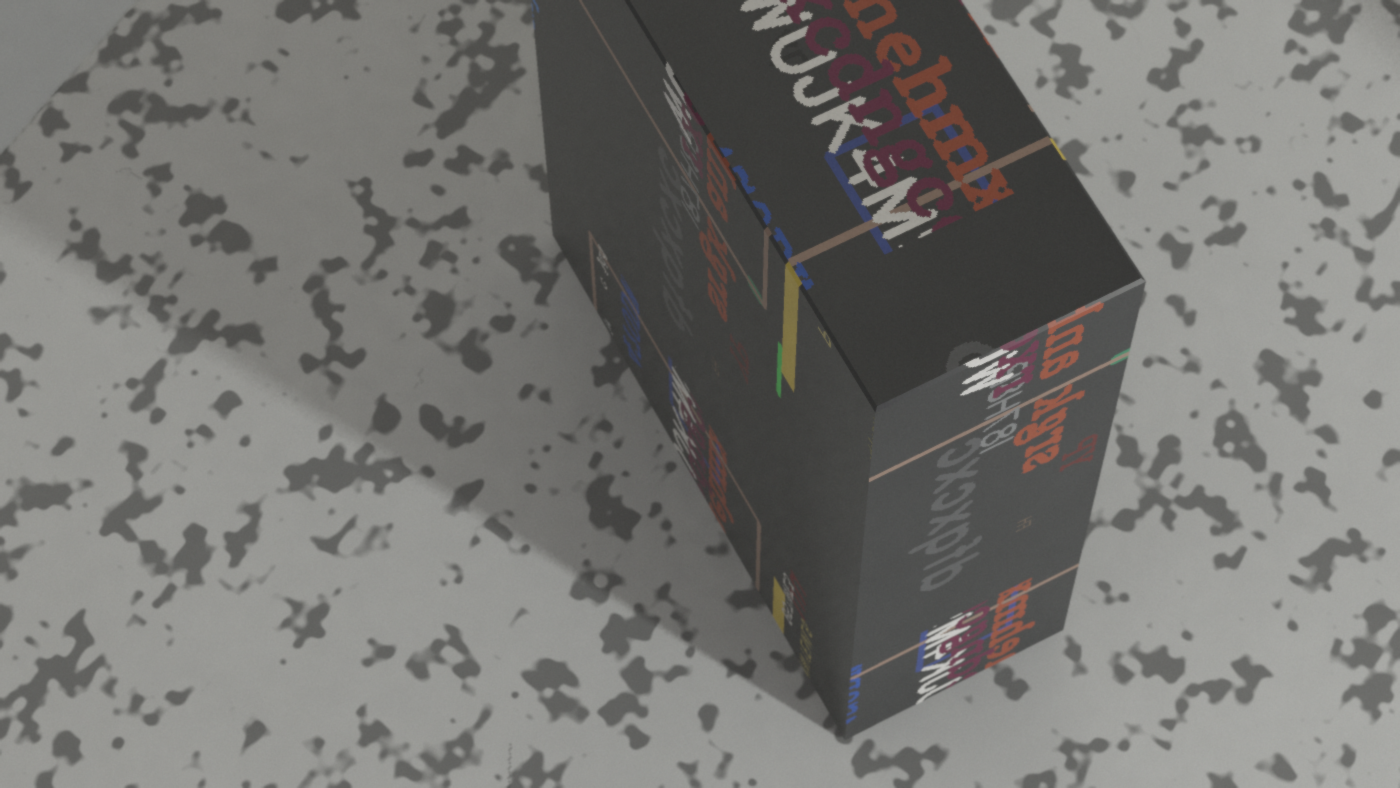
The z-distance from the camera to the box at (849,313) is 71.7 cm.
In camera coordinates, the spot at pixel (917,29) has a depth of 74.6 cm.
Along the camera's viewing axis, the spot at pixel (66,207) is 94.9 cm out.
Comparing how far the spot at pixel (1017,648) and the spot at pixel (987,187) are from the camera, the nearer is the spot at pixel (987,187).
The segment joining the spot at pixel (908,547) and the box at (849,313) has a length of 8.6 cm.
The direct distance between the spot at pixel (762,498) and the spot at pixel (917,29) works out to 14.5 cm.
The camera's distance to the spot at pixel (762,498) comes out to 84.4 cm.
